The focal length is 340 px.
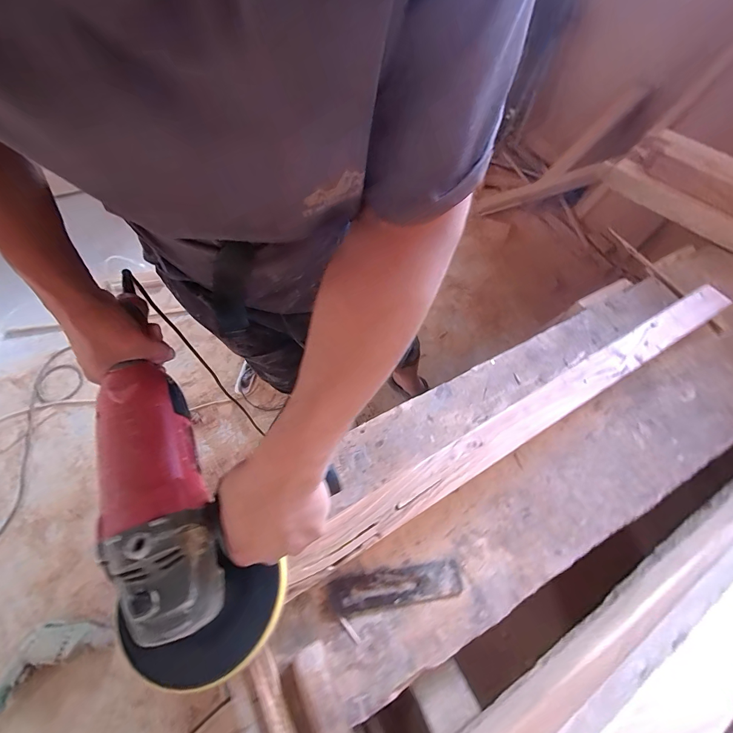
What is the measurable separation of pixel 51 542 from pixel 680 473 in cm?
163.5

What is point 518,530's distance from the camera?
0.48 m

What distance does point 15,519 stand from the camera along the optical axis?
1.09m

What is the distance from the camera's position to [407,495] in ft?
1.41

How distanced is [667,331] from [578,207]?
177.2 cm

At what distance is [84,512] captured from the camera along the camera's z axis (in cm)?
113.8

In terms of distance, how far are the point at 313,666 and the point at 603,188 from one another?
236.9cm

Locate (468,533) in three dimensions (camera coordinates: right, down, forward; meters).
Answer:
(0.143, 0.233, 0.474)

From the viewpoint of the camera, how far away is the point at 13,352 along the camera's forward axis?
1.37 m

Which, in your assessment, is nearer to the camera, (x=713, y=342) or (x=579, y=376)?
(x=579, y=376)

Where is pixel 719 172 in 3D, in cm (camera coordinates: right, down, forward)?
(90.3, -49.7, 86.7)

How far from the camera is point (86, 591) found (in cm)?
100.0

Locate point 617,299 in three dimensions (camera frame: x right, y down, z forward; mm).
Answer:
(537, -143, 724)

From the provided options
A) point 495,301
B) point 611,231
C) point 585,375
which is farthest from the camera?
point 611,231

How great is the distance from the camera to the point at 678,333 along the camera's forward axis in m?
0.59

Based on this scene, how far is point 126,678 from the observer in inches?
35.43

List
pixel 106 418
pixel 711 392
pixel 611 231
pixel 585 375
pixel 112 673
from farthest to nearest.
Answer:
pixel 611 231 > pixel 112 673 > pixel 711 392 > pixel 585 375 > pixel 106 418

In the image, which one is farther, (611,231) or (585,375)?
(611,231)

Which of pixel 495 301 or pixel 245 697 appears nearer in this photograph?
pixel 245 697

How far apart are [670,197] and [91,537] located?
1954 millimetres

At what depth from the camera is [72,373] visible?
132.7cm

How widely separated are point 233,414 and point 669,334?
1.27 meters

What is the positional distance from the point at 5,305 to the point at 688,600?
2.29 metres
